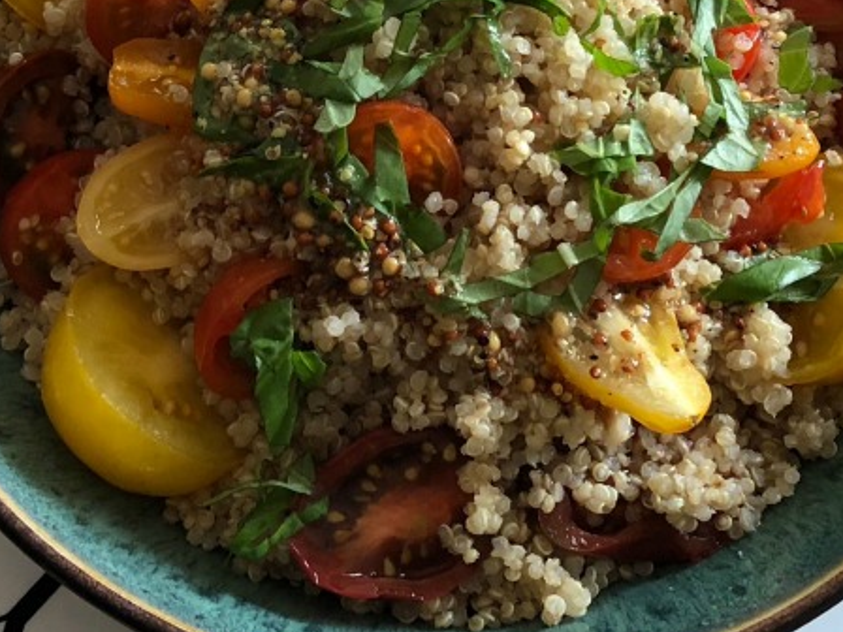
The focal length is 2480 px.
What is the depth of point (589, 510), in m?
0.43
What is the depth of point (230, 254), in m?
0.43
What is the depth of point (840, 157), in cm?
45.9
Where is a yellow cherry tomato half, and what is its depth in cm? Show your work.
Location: (130, 394)
Opposite edges: (70, 284), (190, 491)
Apparent size = sqrt((190 - 70)^2 + (491 - 284)^2) = 239 px
True size ≈ 4.2 cm
Distance = focal length * true size / apparent size = 2480 * 4.2 / 239 = 43.6 cm
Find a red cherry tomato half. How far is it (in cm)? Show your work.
Location: (386, 520)
Opposite edges: (347, 597), (431, 433)
Apparent size = sqrt((431 - 347)^2 + (597 - 433)^2) = 184 px
True size ≈ 3.2 cm
Distance = focal length * true size / apparent size = 2480 * 3.2 / 184 = 43.1 cm
